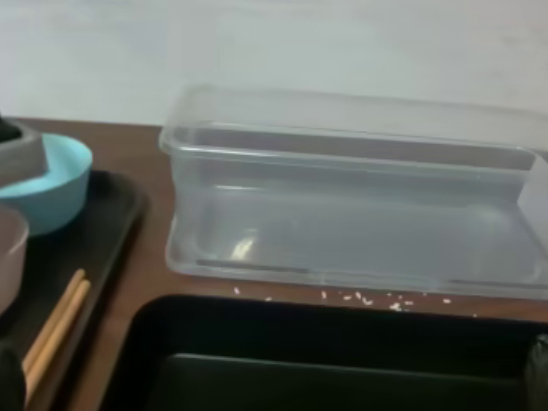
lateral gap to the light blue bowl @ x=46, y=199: Left: 16 cm.
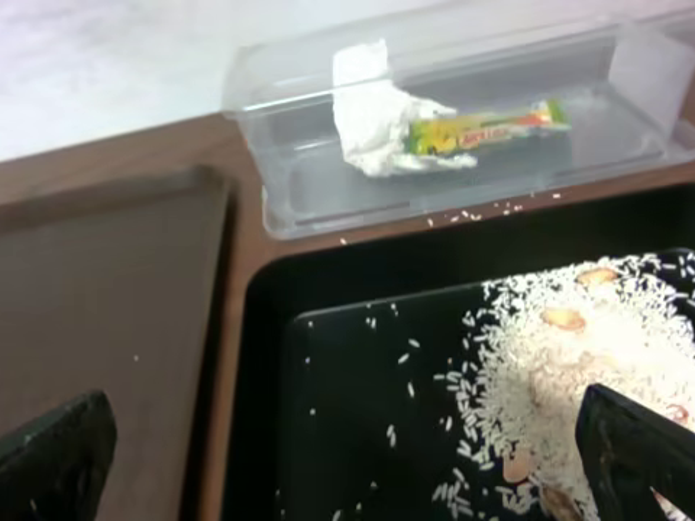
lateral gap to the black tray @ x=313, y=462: Left: 1 cm.
